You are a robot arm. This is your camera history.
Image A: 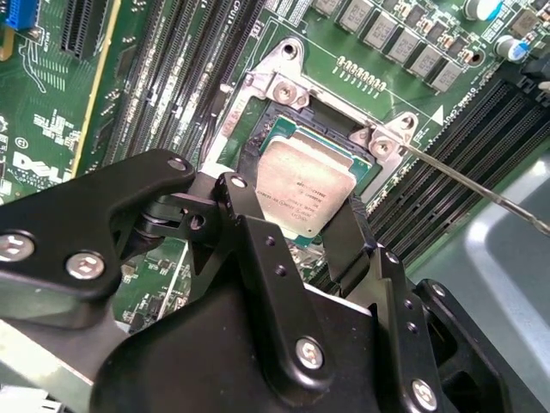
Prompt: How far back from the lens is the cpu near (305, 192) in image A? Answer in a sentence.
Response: By my estimate, the cpu near (305, 192) in image A is 0.146 m from the camera.

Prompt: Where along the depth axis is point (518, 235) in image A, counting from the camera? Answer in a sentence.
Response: The range from the camera to point (518, 235) in image A is 0.150 m.

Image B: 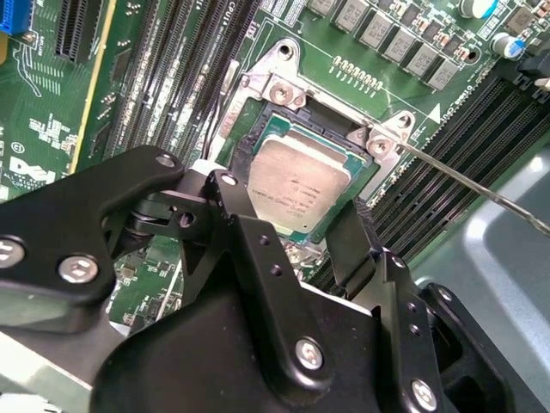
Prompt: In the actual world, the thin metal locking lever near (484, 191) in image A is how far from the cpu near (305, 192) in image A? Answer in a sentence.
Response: The direct distance between the thin metal locking lever near (484, 191) in image A and the cpu near (305, 192) in image A works out to 0.067 m.

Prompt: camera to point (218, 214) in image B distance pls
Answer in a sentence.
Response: Point (218, 214) in image B has a depth from the camera of 0.102 m.

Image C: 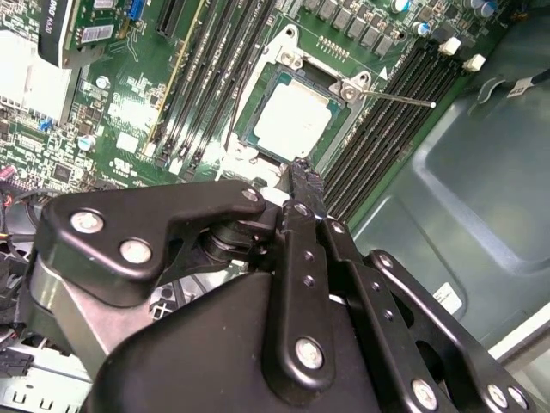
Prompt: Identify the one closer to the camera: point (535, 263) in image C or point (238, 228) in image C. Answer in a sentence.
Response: Looking at point (535, 263) in image C and point (238, 228) in image C, the camera sits closer to point (238, 228) in image C.

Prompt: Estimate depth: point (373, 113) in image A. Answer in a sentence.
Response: The camera is separated from point (373, 113) in image A by 0.137 m.

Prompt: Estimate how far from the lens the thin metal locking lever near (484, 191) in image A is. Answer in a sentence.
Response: By my estimate, the thin metal locking lever near (484, 191) in image A is 0.099 m from the camera.

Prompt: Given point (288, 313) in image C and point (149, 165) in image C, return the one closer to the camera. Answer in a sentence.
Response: Comparing point (288, 313) in image C with point (149, 165) in image C, the nearer to the camera is point (288, 313) in image C.

